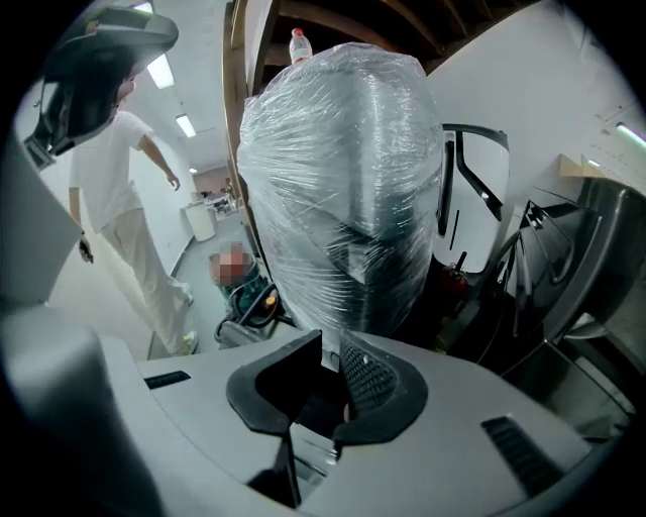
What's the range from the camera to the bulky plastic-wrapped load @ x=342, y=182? 0.245 metres
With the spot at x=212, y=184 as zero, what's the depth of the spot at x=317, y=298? -3.032 metres
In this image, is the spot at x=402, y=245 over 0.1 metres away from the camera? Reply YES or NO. YES
